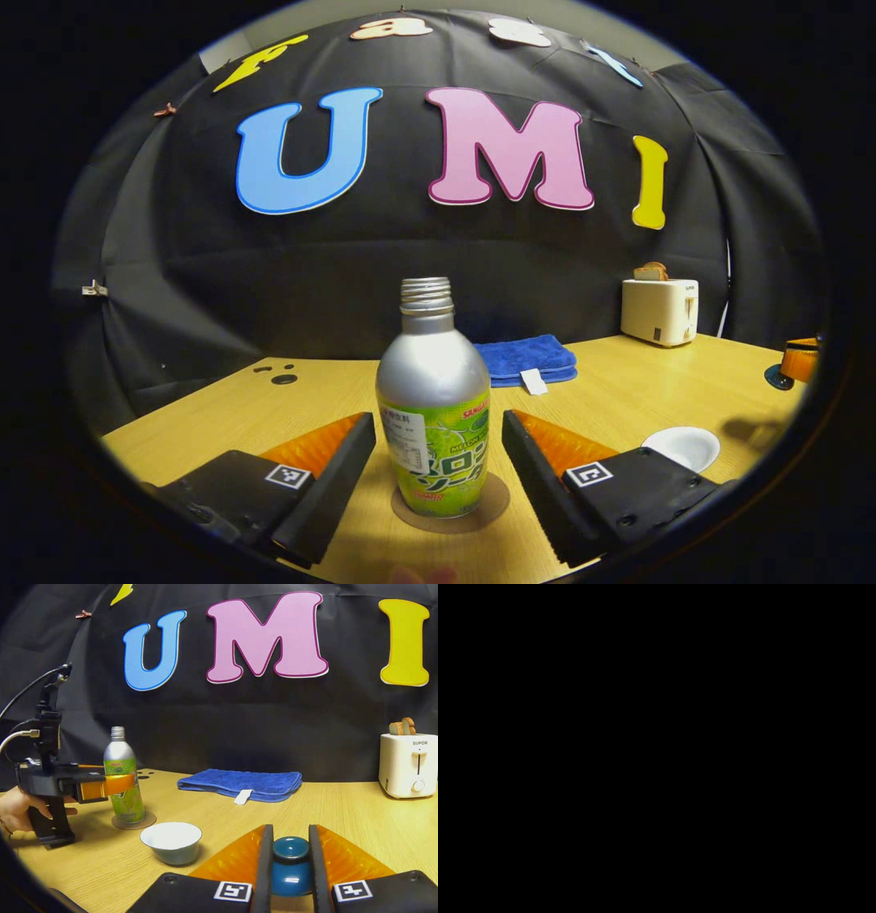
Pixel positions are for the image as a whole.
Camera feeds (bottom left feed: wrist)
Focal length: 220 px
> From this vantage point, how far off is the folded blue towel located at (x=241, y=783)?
643 millimetres.
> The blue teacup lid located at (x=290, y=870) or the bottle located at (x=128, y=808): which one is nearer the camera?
The blue teacup lid.
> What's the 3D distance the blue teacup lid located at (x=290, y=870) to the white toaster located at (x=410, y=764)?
391 millimetres.
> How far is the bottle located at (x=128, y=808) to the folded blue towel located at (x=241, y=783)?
368 millimetres.
